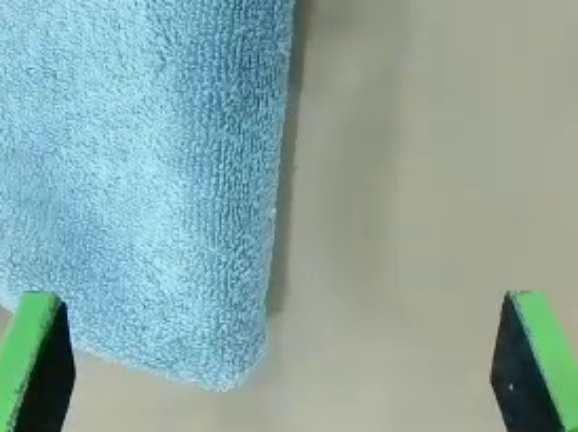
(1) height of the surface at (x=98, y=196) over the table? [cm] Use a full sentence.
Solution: Relative to the table, the height of the surface at (x=98, y=196) is 1.7 cm.
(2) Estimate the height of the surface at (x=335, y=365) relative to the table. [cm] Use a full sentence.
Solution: Measured up from the table, the surface at (x=335, y=365) is at 0.0 cm.
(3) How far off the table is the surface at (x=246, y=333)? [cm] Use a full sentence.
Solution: Relative to the table, the height of the surface at (x=246, y=333) is 2.2 cm.
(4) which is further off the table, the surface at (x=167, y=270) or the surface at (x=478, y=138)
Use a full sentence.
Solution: The one that's higher is the surface at (x=167, y=270).
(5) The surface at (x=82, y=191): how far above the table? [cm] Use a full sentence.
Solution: Relative to the table, the height of the surface at (x=82, y=191) is 1.6 cm.
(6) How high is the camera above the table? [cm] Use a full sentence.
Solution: The lens's height over the table is 20.6 cm.
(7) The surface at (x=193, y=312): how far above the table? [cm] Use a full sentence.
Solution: Relative to the table, the height of the surface at (x=193, y=312) is 2.4 cm.
